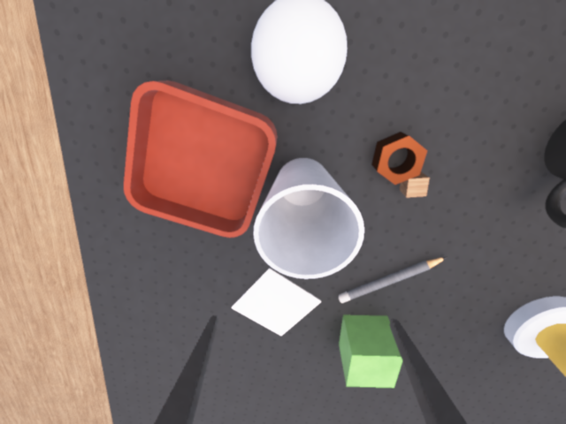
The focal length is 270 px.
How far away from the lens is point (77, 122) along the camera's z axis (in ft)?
0.828

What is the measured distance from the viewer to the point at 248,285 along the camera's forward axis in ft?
1.106

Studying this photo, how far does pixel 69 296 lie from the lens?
1.599 meters

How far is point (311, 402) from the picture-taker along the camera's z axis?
447mm

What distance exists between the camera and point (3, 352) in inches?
72.95

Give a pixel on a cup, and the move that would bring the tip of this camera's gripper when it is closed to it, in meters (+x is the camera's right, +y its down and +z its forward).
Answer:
[308,223], offset (0.014, -0.039, 0.132)

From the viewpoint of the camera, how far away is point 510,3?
0.205m

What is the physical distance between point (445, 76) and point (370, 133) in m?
0.072

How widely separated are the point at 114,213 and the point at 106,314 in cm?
16.2

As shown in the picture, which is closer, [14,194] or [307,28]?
[307,28]

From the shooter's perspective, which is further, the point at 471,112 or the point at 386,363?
the point at 386,363

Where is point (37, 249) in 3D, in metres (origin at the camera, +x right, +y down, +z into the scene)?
(-1.304, 0.200, 1.450)

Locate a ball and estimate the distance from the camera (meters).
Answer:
[299, 49], 0.164 meters

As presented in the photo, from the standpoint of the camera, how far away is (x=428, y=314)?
35.1 centimetres

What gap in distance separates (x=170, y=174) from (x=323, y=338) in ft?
0.954

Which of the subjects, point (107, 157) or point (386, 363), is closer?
point (107, 157)

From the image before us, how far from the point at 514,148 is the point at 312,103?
0.632 ft

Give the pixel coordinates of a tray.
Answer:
[196, 157]

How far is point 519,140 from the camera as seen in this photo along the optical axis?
250mm

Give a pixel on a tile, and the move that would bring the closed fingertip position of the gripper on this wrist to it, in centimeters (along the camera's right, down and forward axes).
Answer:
[276,302], offset (-1.8, 6.6, 22.3)

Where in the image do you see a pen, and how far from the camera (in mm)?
[389, 279], 316 mm

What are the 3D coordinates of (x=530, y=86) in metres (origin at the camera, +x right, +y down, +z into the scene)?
(0.208, -0.106, 0.230)

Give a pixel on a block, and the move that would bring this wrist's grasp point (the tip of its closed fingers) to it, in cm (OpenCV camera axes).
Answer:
(415, 185), offset (11.3, -7.3, 13.0)
